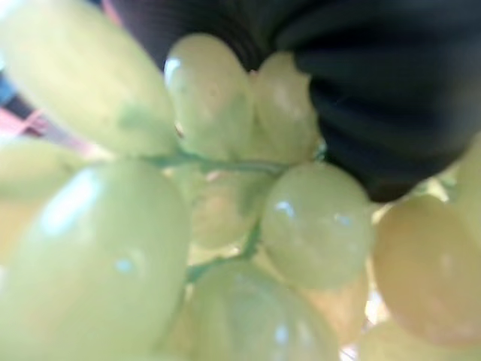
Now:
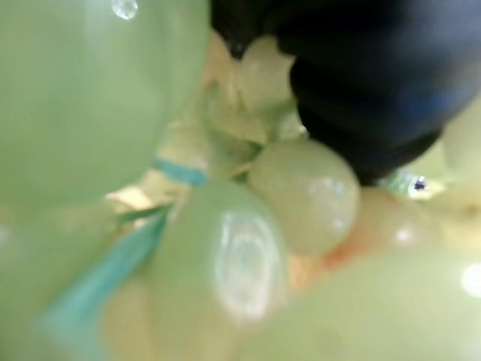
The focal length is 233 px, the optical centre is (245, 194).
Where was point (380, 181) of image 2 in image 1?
moved
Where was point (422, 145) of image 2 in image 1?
on the gripper
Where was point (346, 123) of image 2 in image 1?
on the gripper
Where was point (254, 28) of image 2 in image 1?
on the gripper
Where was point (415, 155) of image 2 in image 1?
on the gripper
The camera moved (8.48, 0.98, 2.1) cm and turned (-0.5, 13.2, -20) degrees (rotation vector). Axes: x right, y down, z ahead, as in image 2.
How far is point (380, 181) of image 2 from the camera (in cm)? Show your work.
In image 1: it moved, so can't triangulate
Estimated depth ≈ 7.5 cm
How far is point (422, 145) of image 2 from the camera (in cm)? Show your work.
In image 1: it moves with the camera, so can't triangulate
Estimated depth ≈ 6.0 cm
